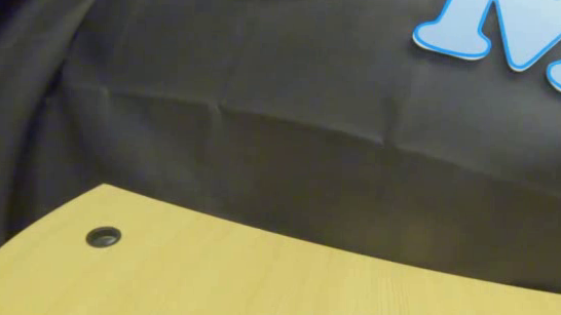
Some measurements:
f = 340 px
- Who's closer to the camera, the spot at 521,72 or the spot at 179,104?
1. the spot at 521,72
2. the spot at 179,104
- 1
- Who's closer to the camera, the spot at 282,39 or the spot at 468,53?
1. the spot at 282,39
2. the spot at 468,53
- 2
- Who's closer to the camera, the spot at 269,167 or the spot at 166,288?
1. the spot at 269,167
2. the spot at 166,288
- 2
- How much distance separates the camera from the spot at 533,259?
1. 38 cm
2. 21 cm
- 1
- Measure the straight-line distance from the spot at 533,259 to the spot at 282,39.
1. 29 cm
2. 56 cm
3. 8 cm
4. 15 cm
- 2
